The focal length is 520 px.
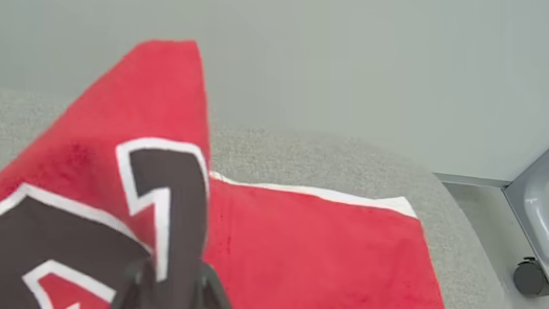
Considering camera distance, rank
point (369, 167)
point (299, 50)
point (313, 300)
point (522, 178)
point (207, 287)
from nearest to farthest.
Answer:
point (207, 287)
point (313, 300)
point (369, 167)
point (299, 50)
point (522, 178)

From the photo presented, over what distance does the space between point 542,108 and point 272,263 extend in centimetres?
69.7

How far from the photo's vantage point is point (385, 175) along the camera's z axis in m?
0.395

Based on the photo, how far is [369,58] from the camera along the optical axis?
0.704m

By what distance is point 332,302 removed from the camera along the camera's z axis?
242 mm

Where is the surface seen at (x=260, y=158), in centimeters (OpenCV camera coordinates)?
(-0.9, 0.3, 36.6)

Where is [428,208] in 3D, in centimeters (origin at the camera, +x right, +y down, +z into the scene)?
(10.3, 3.9, 38.4)

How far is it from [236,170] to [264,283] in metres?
0.133

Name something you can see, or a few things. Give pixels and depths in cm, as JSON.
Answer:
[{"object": "caster wheel", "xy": [528, 277], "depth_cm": 96.0}, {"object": "printed number", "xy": [25, 308], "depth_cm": 10.5}]

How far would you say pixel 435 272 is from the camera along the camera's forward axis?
0.309 m

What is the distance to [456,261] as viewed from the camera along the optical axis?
36.0 centimetres

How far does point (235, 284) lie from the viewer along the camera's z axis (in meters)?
0.215

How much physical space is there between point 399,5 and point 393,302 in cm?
45.8

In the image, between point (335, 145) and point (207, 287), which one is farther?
point (335, 145)

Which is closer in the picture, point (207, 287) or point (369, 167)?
point (207, 287)

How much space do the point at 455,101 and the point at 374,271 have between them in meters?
0.554

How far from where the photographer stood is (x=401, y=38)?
693mm

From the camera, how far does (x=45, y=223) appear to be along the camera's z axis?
0.107 m
